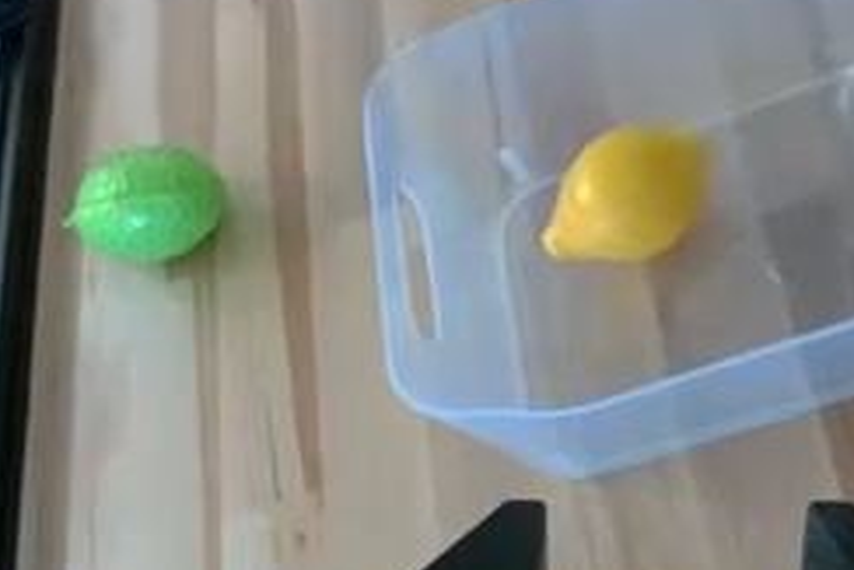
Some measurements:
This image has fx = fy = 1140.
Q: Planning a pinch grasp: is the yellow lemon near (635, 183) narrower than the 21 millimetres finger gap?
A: No.
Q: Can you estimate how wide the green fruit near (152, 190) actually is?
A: 58 millimetres.
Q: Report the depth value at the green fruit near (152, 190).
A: 450 millimetres.
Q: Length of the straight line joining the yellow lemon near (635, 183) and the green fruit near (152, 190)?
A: 203 millimetres.
